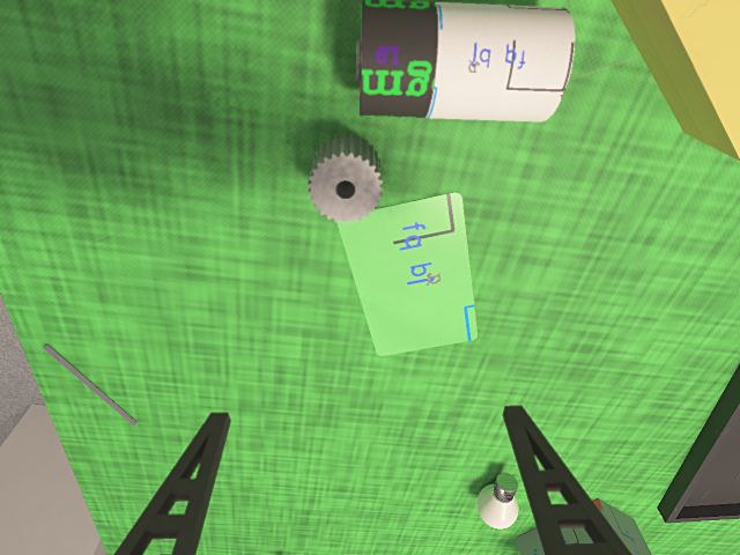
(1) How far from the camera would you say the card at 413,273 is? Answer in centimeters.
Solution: 21cm
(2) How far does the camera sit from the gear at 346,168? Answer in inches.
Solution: 6in
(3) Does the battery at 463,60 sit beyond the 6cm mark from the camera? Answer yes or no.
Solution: yes
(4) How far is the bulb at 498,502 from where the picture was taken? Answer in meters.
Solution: 0.29m
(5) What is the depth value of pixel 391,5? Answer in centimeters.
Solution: 13cm
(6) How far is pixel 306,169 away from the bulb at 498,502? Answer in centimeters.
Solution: 25cm
